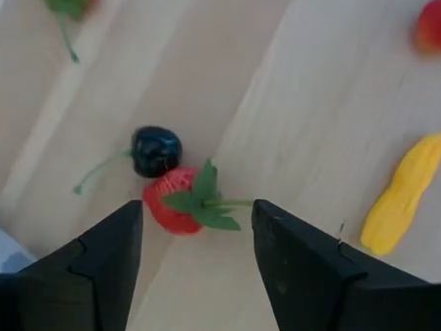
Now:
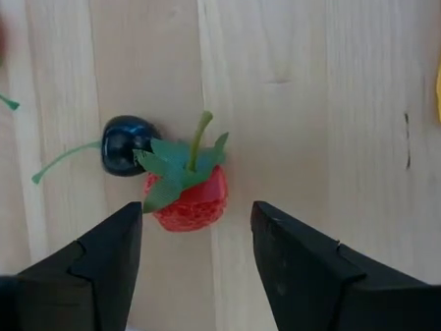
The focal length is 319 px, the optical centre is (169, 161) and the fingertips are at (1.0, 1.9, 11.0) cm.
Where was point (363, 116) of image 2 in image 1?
[316, 216]
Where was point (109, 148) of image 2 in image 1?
[141, 151]
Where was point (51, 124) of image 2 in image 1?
[94, 91]
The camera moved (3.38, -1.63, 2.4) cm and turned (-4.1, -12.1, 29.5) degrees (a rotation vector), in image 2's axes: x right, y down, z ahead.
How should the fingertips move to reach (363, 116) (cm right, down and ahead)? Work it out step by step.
Same point in image 1: (316, 216)
Lens distortion: small
Corrected for the turn = (316, 216) rotated by (4.1, 12.1, -29.5) degrees = (409, 91)
Parallax in x = 409 - 363 = 46 px
Pixels from centre = 409 - 169 = 240 px
Depth = (focal length * move right - pixels from centre * move ahead) / parallax = (319 * 3.38 - 240 * 2.4) / 46 = (1078.22 - 576) / 46 = 502.22 / 46 = 10.9 cm
Right of the camera = (x - centre x) * depth / focal length = (363 - 169) * 10.9 / 319 = 6.6 cm
Down from the camera = (y - centre y) * depth / focal length = (116 - 161) * 10.9 / 319 = -1.5 cm
Offset = (right, down, depth) - fingertips = (6.6, -1.5, 10.9) - (1.0, 1.9, 11.0) = (5.6, -3.4, -0.1) cm
Between the fingers? no
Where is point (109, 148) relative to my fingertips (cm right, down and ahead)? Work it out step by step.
Same point in image 1: (141, 151)
Lens distortion: small
Corrected for the turn = (141, 151) rotated by (4.1, 12.1, -29.5) degrees = (199, 127)
Parallax in x = 199 - 109 = 90 px
Pixels from centre = 199 - 169 = 30 px
Depth = (focal length * move right - pixels from centre * move ahead) / parallax = (319 * 3.38 - 30 * 2.4) / 90 = (1078.22 - 72) / 90 = 1006.22 / 90 = 11.2 cm
Right of the camera = (x - centre x) * depth / focal length = (109 - 169) * 11.2 / 319 = -2.1 cm
Down from the camera = (y - centre y) * depth / focal length = (148 - 161) * 11.2 / 319 = -0.5 cm
Offset = (right, down, depth) - fingertips = (-2.1, -0.5, 11.2) - (1.0, 1.9, 11.0) = (-3.1, -2.4, 0.2) cm
Between the fingers? no
